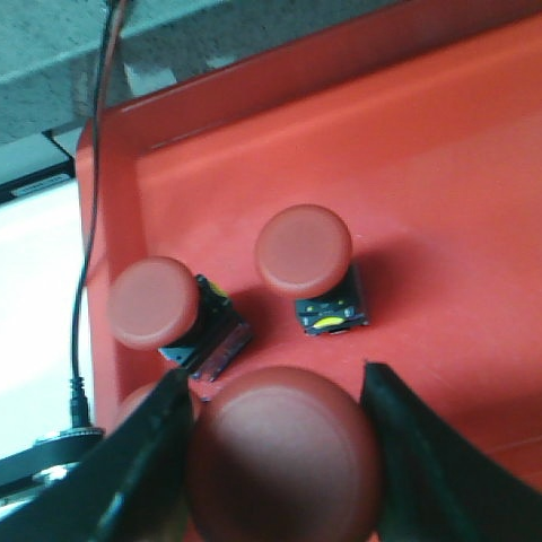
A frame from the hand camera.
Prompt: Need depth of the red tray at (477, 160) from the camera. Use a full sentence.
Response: From where the picture was taken, the red tray at (477, 160) is about 28.7 cm away.

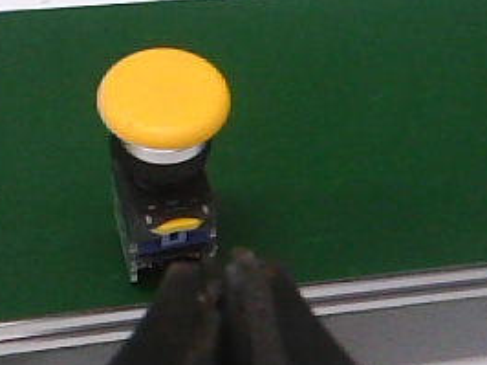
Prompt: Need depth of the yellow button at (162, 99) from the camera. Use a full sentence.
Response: From where the picture was taken, the yellow button at (162, 99) is about 26.2 cm away.

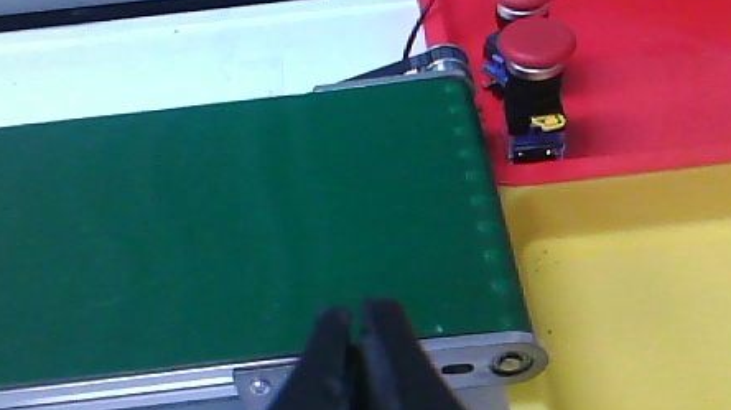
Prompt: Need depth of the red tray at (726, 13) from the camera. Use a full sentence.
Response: From where the picture was taken, the red tray at (726, 13) is about 52.5 cm away.

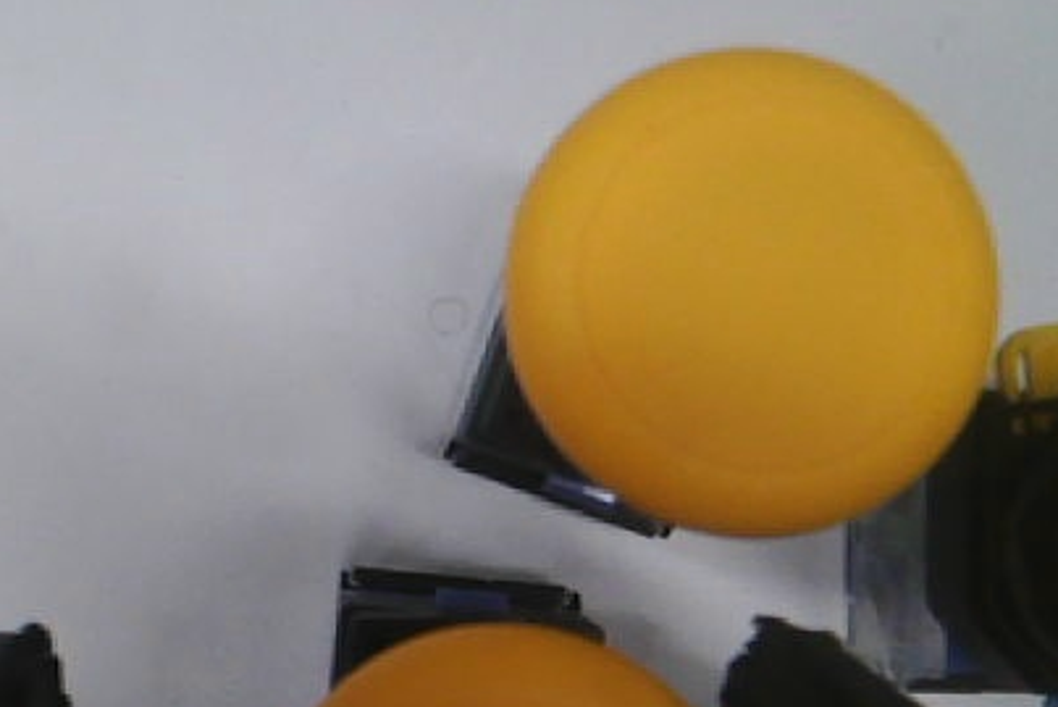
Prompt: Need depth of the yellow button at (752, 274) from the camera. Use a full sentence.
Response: From where the picture was taken, the yellow button at (752, 274) is about 10.0 cm away.

